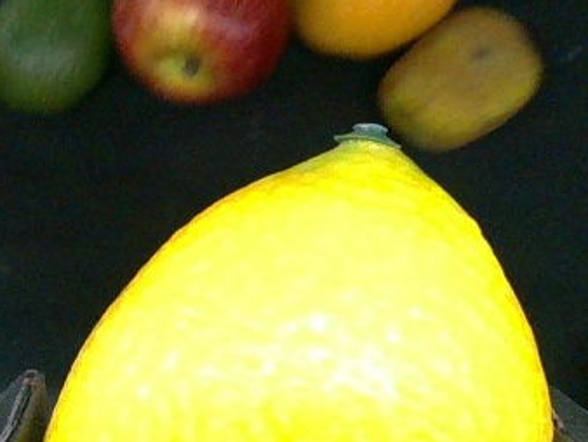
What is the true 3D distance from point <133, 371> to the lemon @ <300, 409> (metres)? 0.019
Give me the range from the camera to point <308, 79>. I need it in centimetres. 36.6
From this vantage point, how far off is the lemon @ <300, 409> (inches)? 2.7
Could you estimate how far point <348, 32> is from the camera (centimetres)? 33.7
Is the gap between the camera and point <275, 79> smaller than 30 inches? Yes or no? yes
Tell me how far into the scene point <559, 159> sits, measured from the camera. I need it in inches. 14.3
